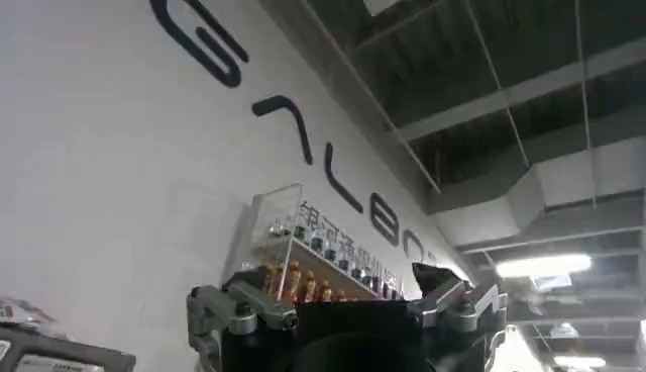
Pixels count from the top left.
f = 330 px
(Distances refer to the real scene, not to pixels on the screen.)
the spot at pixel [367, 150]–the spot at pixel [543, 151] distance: 1.35 meters
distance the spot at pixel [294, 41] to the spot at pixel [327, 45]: 0.32 meters
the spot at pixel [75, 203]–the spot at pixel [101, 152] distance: 0.16 meters
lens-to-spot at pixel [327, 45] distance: 2.10 meters
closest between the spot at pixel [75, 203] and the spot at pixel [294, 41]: the spot at pixel [75, 203]
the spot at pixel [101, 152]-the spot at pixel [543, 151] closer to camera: the spot at pixel [101, 152]
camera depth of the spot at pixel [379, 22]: 2.18 meters
